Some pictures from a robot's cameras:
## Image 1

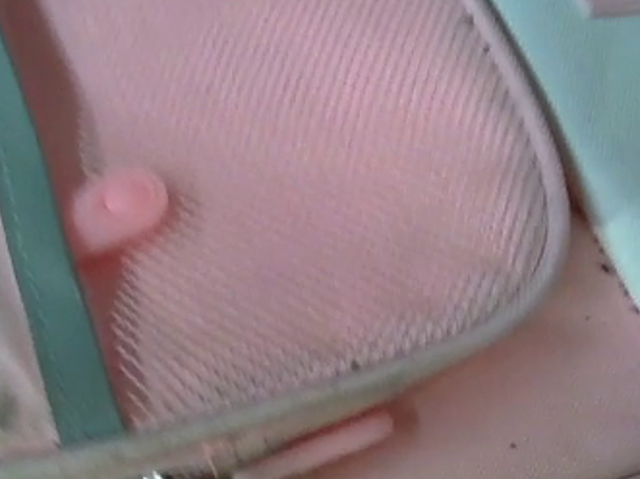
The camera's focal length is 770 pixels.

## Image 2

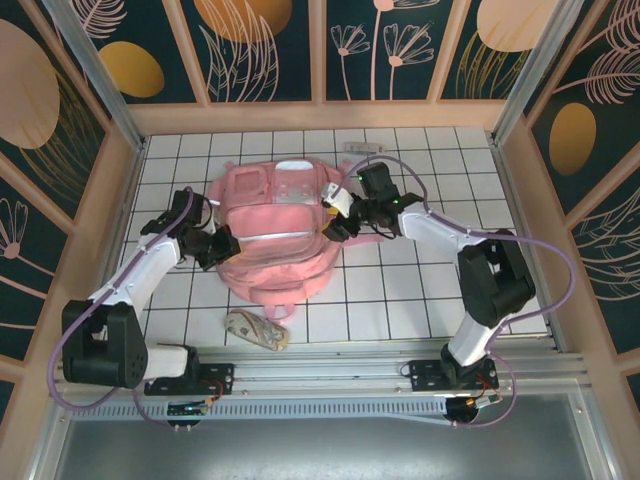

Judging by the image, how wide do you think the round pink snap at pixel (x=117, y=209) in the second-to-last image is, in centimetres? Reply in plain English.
The round pink snap at pixel (x=117, y=209) in the second-to-last image: about 1.8 centimeters.
